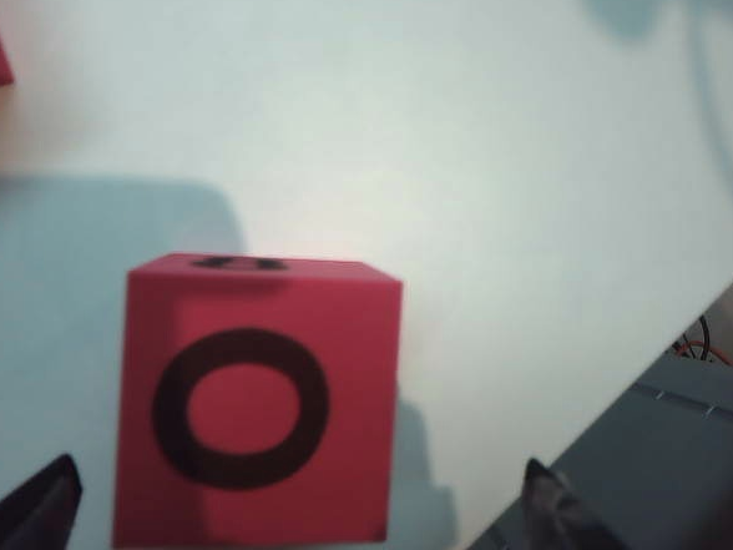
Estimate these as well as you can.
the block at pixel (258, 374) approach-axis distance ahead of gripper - 0.6 in
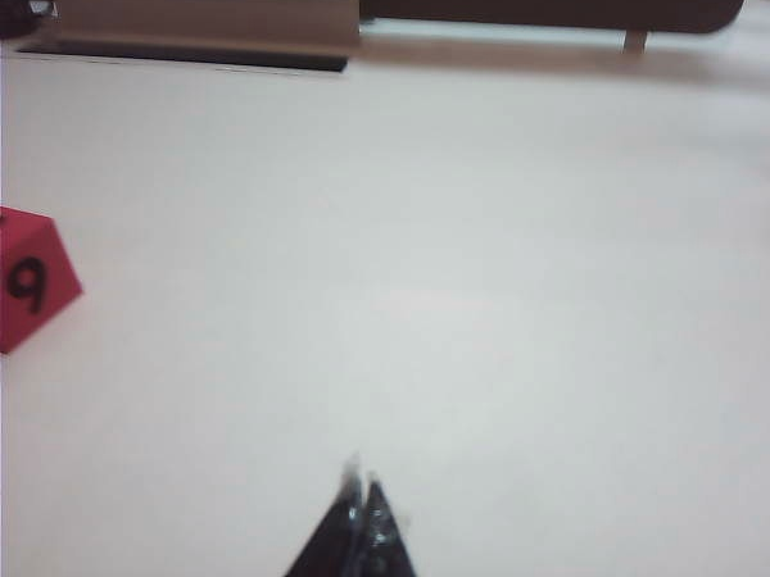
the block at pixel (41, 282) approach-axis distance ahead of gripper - 7.3 in
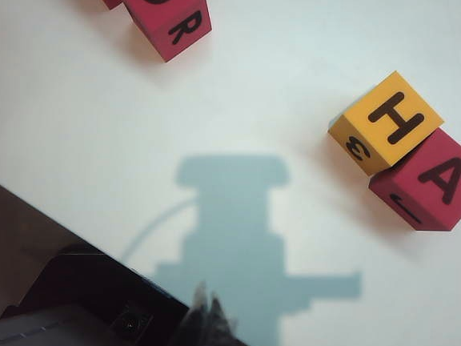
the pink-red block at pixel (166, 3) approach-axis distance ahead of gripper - 9.1 in
